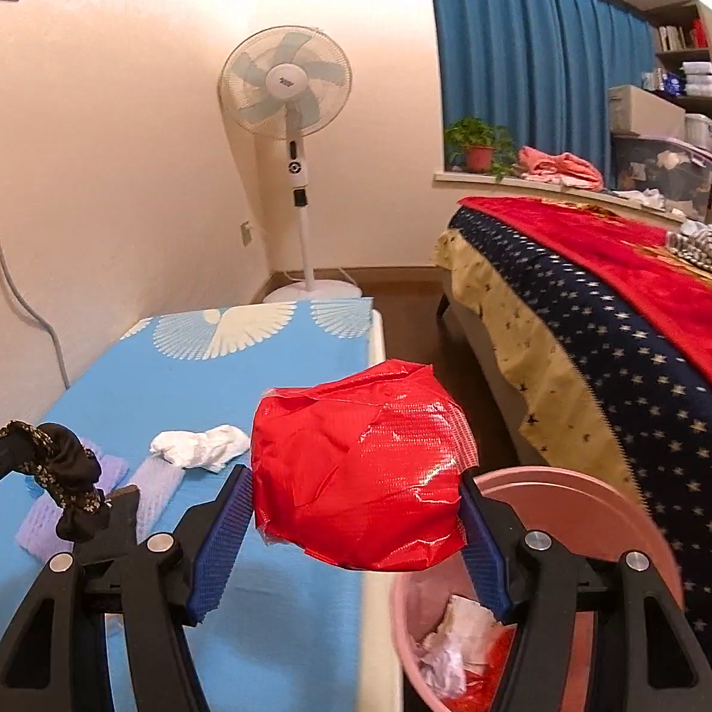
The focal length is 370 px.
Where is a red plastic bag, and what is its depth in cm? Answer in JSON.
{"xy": [359, 462], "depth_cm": 10.4}
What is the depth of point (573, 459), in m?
0.364
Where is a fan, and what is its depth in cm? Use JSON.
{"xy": [287, 81], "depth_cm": 84.2}
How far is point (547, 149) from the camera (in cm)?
161.9
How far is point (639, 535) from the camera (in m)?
0.230
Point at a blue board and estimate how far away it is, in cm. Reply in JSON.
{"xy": [276, 652], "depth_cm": 18.4}
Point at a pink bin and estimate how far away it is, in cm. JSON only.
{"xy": [567, 505], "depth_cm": 29.3}
